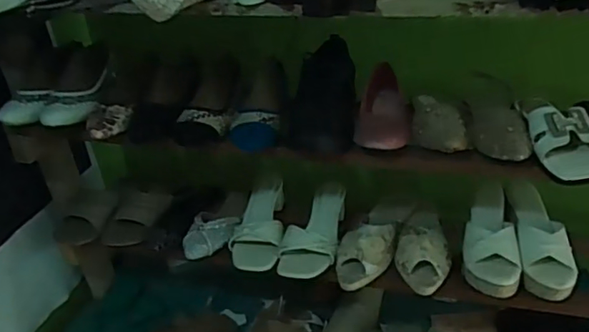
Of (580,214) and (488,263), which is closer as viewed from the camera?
(488,263)

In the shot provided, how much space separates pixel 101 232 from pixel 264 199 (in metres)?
0.313

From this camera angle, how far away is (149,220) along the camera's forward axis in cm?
104.9

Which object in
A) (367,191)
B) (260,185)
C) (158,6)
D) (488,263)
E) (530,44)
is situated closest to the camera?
(158,6)

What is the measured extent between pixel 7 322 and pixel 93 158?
396 millimetres

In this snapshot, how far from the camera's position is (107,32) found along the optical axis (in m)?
1.231

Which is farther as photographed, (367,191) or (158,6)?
(367,191)

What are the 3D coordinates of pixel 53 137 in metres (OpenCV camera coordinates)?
(-0.436, -0.053, 1.004)

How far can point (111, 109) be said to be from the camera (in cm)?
87.2

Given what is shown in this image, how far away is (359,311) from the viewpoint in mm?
1077

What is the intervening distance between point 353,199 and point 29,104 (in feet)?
2.197

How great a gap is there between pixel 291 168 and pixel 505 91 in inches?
16.88

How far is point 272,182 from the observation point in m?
1.099

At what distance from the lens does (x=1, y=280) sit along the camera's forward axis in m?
1.086

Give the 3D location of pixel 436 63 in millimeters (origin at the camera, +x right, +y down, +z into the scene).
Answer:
(269, -195, 1049)

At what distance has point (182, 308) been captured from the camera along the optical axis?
1.223m

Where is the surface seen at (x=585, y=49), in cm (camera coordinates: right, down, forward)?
(46.9, -18.7, 89.1)

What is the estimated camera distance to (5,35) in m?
0.937

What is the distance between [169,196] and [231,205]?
12.6 cm

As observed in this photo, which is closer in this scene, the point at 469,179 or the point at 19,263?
the point at 469,179

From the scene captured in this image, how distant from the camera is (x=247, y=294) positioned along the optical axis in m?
1.242

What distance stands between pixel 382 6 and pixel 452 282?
1.526ft

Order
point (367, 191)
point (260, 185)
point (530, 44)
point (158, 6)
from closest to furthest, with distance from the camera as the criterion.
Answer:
point (158, 6)
point (530, 44)
point (260, 185)
point (367, 191)
